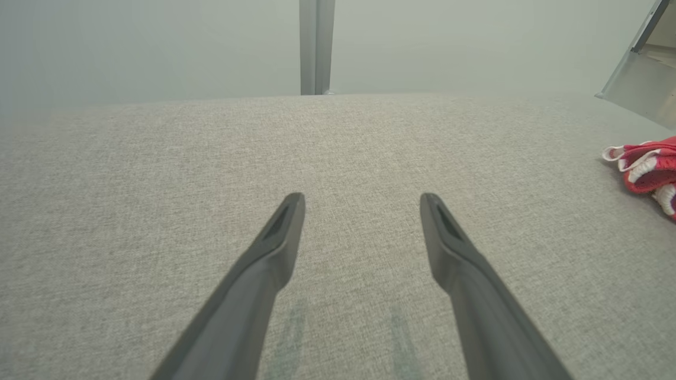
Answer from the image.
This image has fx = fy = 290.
**Question:** How far is the spot at (x=546, y=127) from me, looking through this camera, in cm? Digits only.
**Answer:** 32.8

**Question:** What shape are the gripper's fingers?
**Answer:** They are long and narrow, with rounded tips.

**Question:** What is the depth value of the spot at (x=390, y=219), in cm? Digits only.
**Answer:** 18.5

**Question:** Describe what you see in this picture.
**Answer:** Two dark grey gripper fingers reach over a plain, light grey textured surface. A crumpled red and white fabric item lies at the right edge, partly out of view. Behind the surface is a pale panel-like background with a grey vertical post.

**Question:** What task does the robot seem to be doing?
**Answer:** Unclear, possibly handling a cloth

**Question:** Check whether the distance from the camera to the spot @ (x=316, y=36) exceeds 40 centimetres.
**Answer:** yes

